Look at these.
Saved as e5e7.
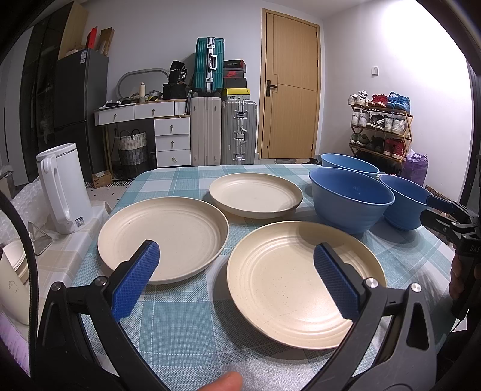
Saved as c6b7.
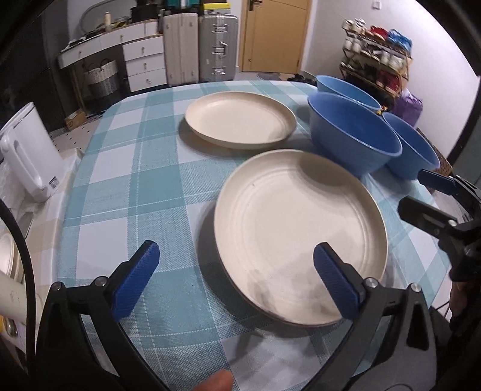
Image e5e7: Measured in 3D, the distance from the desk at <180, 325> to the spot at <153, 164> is 2.21 m.
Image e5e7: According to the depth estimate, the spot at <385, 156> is 1.41 m from the camera.
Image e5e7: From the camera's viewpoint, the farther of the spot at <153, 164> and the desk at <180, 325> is the spot at <153, 164>.
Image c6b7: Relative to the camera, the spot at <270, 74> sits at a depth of 2.42 m.
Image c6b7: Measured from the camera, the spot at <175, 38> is 1.28 m away.
